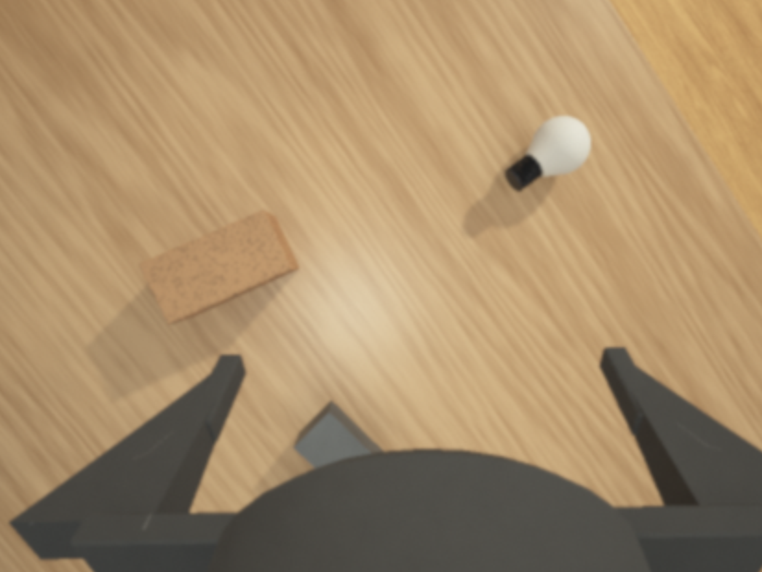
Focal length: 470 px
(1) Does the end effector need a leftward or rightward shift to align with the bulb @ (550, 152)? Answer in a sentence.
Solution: I'd say right.
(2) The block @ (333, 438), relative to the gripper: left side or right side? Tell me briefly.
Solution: left
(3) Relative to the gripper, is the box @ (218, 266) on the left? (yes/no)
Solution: yes
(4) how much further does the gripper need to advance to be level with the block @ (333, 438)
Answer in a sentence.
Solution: It's 7.3 cm.
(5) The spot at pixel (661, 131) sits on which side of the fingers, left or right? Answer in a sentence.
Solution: That's right.
